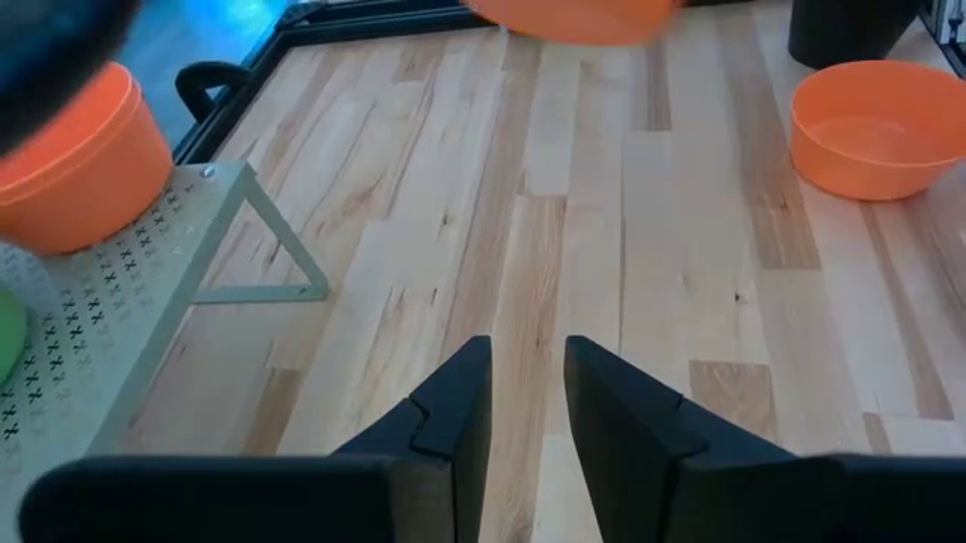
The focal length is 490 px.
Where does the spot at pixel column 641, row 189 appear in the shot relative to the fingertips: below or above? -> above
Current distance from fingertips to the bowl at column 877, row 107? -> 44.0 cm
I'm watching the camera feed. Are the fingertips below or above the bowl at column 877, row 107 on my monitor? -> below
